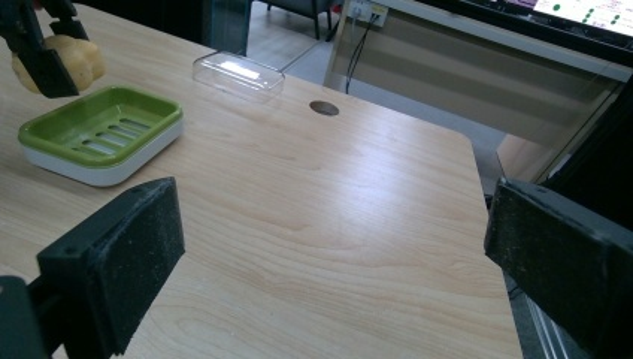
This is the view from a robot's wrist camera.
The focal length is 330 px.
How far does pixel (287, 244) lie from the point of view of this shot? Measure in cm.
about 28.6 cm
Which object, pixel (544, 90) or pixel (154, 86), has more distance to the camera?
pixel (544, 90)
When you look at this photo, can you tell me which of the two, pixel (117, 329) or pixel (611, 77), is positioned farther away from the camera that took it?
pixel (611, 77)
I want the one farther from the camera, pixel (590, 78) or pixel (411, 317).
pixel (590, 78)
